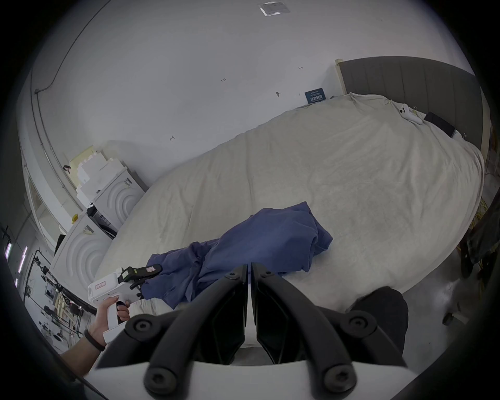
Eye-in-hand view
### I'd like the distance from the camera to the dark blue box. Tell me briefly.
Somewhere near 964 millimeters.

